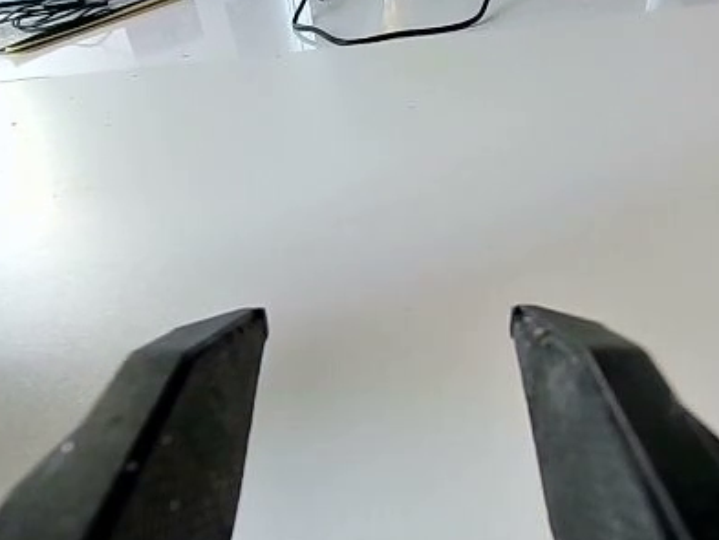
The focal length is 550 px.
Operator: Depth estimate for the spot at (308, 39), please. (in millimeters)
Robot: Approx. 454 mm
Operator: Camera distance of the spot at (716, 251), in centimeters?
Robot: Approx. 18.4 cm
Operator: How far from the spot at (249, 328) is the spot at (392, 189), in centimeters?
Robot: Approx. 16.7 cm
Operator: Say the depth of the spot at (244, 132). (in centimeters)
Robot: Approx. 32.4 cm
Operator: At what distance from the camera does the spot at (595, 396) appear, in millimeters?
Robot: Approx. 65 mm
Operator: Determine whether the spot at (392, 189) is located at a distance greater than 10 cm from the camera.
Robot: Yes
